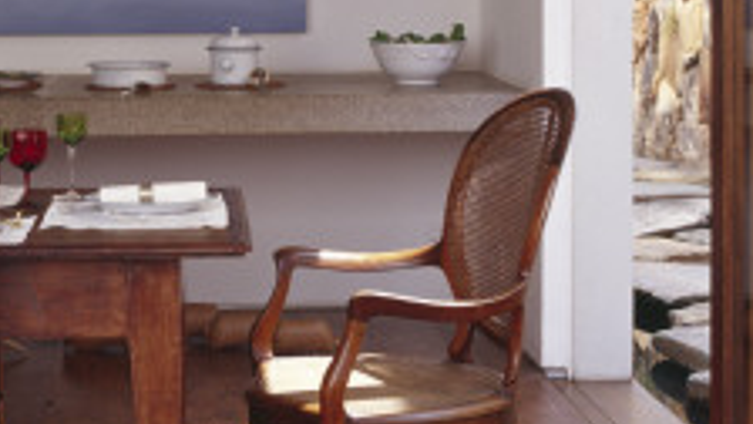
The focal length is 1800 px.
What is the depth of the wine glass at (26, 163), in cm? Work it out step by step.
Edge pixels: (31, 127), (26, 195)
True size ≈ 13.4 cm
Size in pixels = √((31 − 26)² + (195 − 127)²) = 68 px
Depth = focal length × true size ÷ size in pixels = 1800 × 13.4 ÷ 68 = 354.7 cm
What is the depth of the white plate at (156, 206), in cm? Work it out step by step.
Edge pixels: (99, 202), (213, 200)
True size ≈ 22.3 cm
Size in pixels = √((213 − 99)² + (202 − 200)²) = 114 px
Depth = focal length × true size ÷ size in pixels = 1800 × 22.3 ÷ 114 = 352.1 cm
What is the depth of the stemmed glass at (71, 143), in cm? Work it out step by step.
Edge pixels: (71, 111), (71, 196)
True size ≈ 17.6 cm
Size in pixels = 196 − 111 = 85 px
Depth = focal length × true size ÷ size in pixels = 1800 × 17.6 ÷ 85 = 372.7 cm
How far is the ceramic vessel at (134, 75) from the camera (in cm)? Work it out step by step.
Edge pixels: (88, 76), (169, 75)
True size ≈ 26.0 cm
Size in pixels = √((169 − 88)² + (76 − 75)²) = 81 px
Depth = focal length × true size ÷ size in pixels = 1800 × 26.0 ÷ 81 = 577.8 cm
